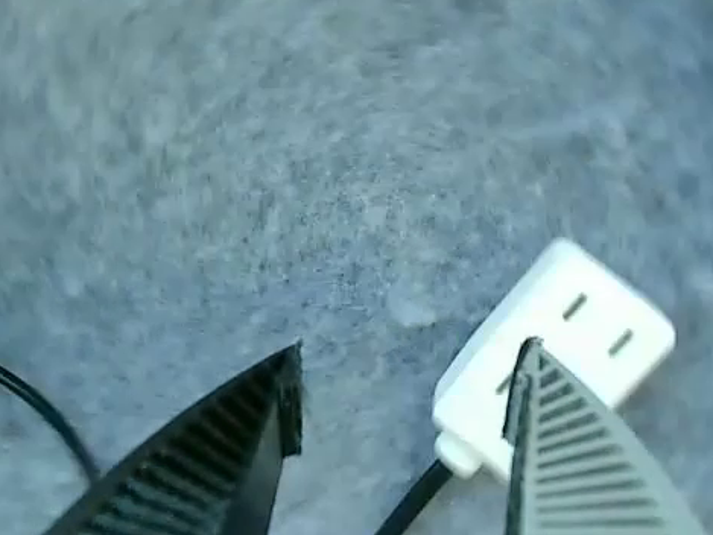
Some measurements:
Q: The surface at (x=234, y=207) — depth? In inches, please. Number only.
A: 6.9
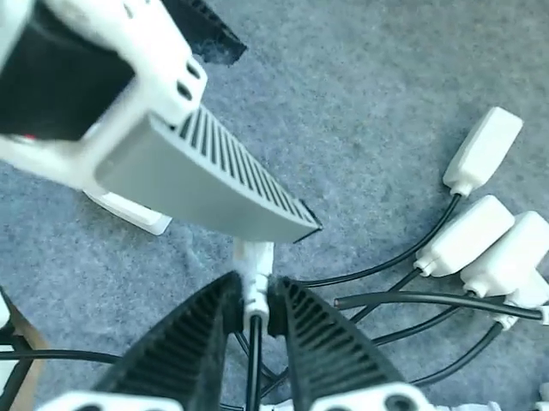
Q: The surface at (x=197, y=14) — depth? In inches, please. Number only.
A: 5.4
